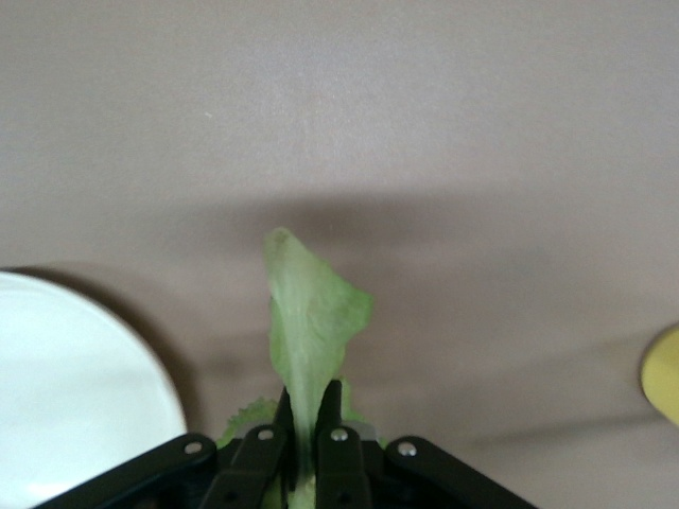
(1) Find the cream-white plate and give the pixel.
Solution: [74, 391]
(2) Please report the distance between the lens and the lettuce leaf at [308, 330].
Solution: roughly 13 cm
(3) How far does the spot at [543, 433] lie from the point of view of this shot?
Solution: roughly 26 cm
